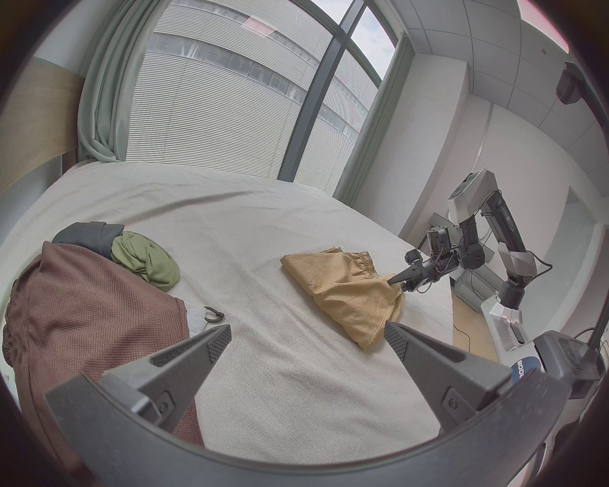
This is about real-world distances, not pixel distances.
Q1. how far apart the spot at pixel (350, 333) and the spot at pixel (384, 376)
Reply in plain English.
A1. About 3.7 inches.

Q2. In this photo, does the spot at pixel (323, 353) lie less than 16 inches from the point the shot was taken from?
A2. Yes

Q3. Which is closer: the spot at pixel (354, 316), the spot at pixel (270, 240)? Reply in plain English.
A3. The spot at pixel (354, 316) is closer.

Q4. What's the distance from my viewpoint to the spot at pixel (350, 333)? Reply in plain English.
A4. Around 9.9 inches.

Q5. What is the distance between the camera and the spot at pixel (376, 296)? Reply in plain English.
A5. Close to 12.3 inches.

